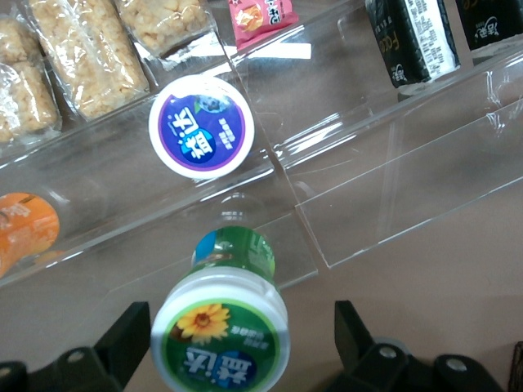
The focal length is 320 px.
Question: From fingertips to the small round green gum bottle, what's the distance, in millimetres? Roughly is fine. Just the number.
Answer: 36

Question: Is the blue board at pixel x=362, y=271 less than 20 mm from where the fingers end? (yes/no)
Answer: Blue board not found.

